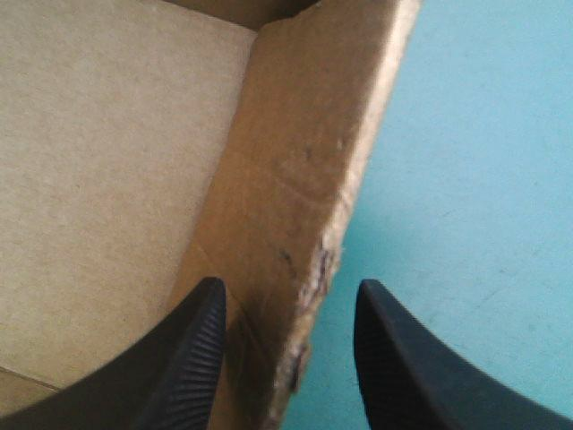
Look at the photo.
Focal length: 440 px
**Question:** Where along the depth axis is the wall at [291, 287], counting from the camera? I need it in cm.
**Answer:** 10.1 cm, roughly.

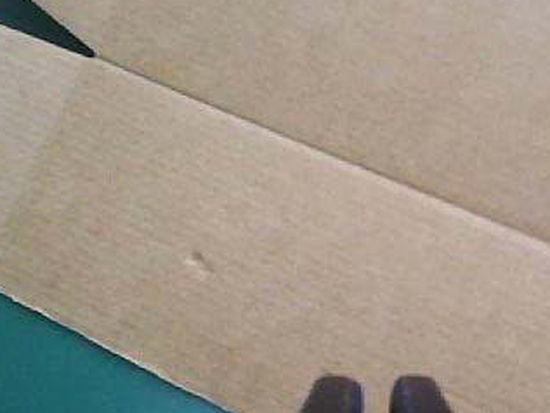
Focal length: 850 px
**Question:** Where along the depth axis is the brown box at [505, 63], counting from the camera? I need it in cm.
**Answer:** 32.0 cm, roughly.

